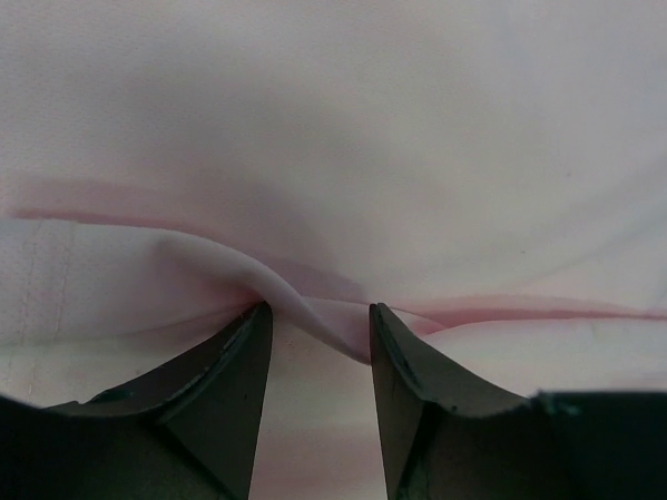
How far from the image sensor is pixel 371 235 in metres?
0.160

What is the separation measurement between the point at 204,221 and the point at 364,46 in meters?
0.075

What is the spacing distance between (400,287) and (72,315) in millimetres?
112

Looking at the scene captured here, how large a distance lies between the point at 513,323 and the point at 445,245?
0.175 feet

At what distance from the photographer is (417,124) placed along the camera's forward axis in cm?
15.4

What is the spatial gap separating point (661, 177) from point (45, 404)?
271 mm

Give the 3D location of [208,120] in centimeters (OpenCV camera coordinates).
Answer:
(-3.7, -3.8, 13.0)

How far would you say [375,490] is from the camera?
0.622 feet

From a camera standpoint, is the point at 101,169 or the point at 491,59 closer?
the point at 101,169

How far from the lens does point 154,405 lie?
0.064 m

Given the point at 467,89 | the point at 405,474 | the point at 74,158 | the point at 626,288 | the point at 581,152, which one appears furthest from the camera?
the point at 626,288

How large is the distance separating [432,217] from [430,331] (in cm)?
4.6

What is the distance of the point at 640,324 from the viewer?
0.741 feet

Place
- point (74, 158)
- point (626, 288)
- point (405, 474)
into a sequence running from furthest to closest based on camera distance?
point (626, 288) → point (74, 158) → point (405, 474)

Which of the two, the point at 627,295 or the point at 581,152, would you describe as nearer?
the point at 581,152

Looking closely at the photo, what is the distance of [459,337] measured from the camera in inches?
7.23

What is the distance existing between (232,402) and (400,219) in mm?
93

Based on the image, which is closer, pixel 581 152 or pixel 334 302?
pixel 334 302

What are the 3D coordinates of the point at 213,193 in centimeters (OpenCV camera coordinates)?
(-3.7, -1.8, 13.6)

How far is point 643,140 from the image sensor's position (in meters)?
0.195

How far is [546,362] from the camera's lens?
205 millimetres

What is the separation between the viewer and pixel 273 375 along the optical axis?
6.36 inches

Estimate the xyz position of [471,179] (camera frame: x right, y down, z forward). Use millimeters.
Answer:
(53, -27, 168)
